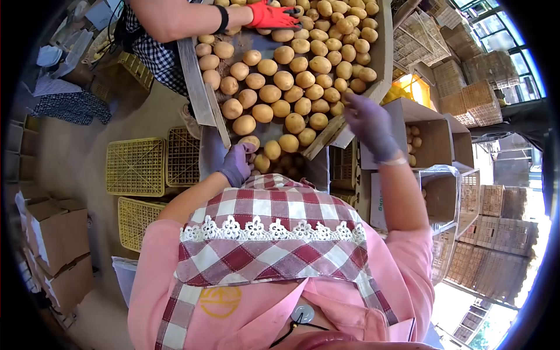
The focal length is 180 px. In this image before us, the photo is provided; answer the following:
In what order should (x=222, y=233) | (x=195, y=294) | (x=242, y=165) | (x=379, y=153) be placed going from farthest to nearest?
(x=242, y=165) > (x=379, y=153) > (x=222, y=233) > (x=195, y=294)

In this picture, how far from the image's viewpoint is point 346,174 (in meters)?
0.861

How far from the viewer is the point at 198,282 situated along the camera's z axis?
5.54 inches

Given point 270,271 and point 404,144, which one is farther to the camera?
point 404,144

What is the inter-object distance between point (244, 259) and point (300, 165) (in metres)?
0.718

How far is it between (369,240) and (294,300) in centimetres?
15.1

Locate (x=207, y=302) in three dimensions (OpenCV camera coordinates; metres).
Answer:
(-0.069, 0.121, 0.129)

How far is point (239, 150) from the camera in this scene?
1.305 ft

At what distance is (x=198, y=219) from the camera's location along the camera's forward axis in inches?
8.44

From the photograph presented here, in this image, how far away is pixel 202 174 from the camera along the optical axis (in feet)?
1.772

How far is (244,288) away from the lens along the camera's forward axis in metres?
0.146

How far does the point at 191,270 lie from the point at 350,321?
0.167 m

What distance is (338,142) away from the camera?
420mm

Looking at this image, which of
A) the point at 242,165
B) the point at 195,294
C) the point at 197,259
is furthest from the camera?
the point at 242,165

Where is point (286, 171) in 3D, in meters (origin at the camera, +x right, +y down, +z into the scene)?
(0.026, -0.018, 0.853)

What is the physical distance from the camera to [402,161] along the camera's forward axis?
0.917 feet

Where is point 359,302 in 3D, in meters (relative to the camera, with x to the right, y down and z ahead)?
(0.083, 0.135, 0.142)

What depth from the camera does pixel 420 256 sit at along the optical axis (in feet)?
0.662

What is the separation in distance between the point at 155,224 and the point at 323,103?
48.9cm

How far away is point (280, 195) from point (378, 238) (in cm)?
16.3

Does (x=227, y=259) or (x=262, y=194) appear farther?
(x=262, y=194)

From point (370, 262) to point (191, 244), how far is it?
0.225 meters
